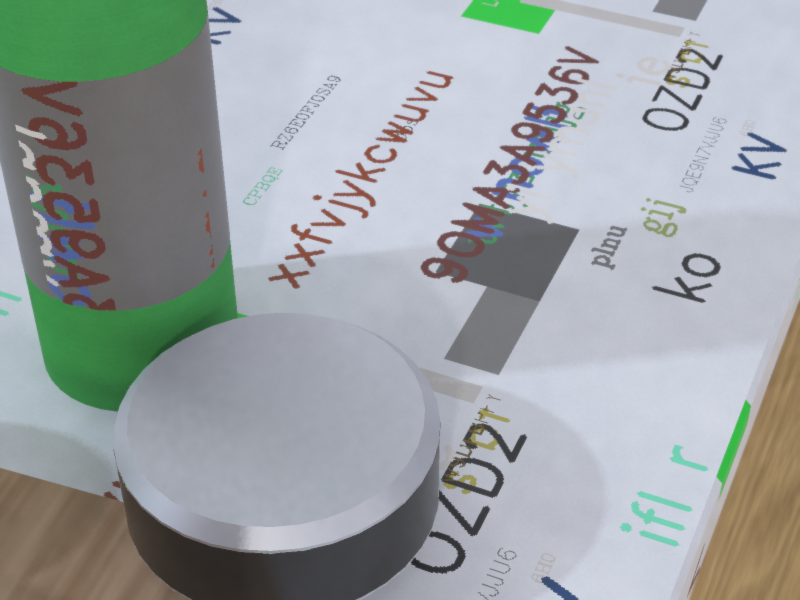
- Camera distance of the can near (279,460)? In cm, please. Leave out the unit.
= 38.9
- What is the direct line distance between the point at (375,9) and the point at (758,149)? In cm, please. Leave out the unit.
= 16.7
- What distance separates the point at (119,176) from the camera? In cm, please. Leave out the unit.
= 39.8
